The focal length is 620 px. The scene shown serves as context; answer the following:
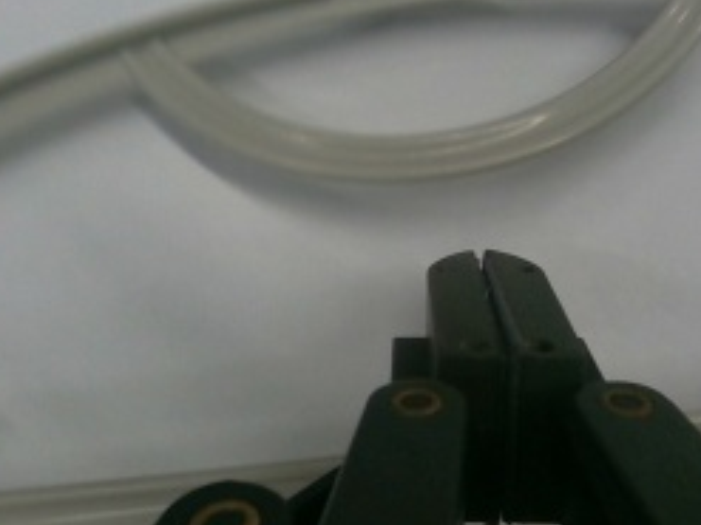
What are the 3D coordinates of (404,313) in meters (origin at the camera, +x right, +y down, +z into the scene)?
(0.011, 0.011, 0.127)

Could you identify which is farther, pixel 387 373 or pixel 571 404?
pixel 387 373

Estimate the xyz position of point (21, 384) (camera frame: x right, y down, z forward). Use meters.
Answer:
(-0.068, 0.026, 0.137)

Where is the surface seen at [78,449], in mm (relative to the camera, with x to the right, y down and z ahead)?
(-55, 39, 133)

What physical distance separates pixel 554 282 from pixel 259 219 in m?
0.064

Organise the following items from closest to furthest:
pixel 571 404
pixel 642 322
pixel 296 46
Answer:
pixel 571 404, pixel 642 322, pixel 296 46

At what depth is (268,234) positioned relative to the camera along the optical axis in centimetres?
13.5

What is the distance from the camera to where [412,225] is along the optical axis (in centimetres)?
13.0

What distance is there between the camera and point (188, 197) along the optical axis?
0.139m

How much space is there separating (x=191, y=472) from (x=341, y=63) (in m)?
0.092

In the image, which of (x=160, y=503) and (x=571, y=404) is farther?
(x=160, y=503)

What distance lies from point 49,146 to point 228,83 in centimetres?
4.2

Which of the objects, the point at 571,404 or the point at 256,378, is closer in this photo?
the point at 571,404

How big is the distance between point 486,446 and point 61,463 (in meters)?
0.097

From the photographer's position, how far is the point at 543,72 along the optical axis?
0.431ft

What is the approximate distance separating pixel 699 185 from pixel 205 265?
0.106 metres

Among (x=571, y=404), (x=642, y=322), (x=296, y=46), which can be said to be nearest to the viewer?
(x=571, y=404)

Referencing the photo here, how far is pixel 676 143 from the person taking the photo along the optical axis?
4.87 inches

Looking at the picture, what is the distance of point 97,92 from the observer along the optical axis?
0.148 m

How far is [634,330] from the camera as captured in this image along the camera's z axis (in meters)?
0.119

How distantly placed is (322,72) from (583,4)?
6.0 cm

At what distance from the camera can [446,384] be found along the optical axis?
75 mm

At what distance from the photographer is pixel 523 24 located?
134 mm
